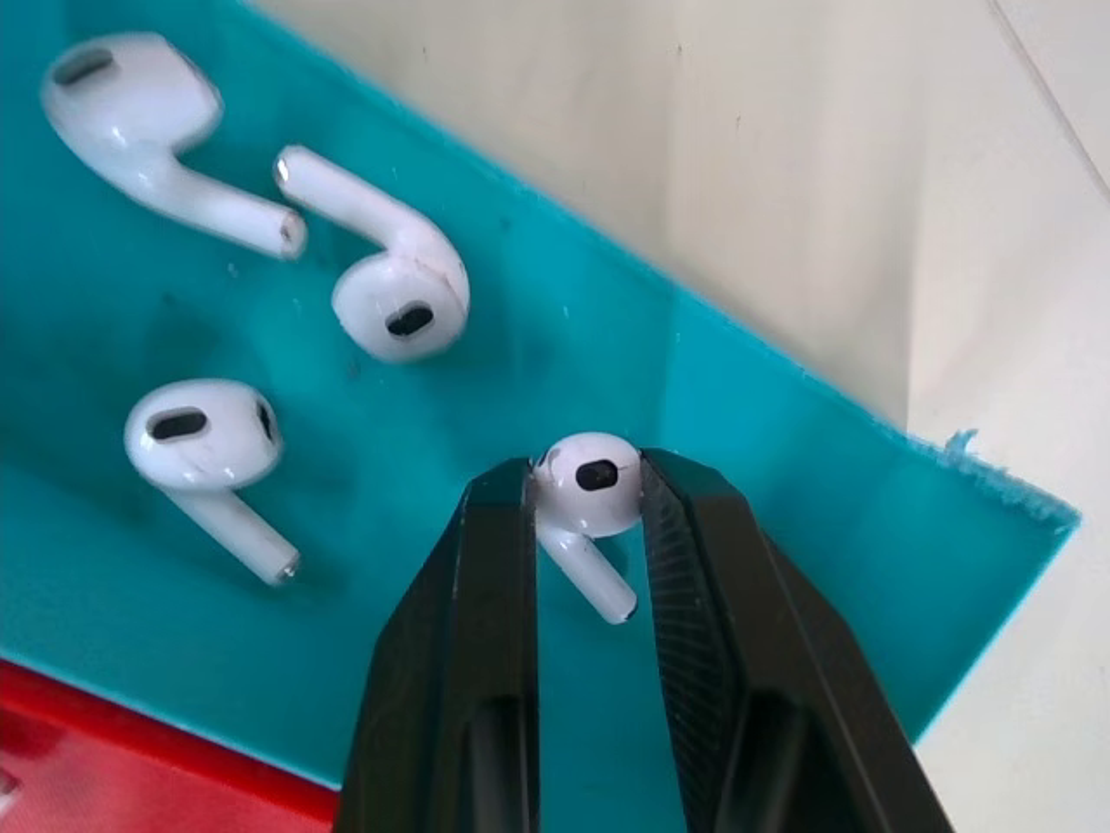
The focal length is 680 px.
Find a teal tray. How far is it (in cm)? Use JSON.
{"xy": [198, 295], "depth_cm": 9.9}
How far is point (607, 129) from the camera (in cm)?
10.6
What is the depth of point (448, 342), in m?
0.10
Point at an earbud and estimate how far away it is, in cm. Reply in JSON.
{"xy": [129, 103], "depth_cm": 8.0}
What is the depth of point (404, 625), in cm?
6.6
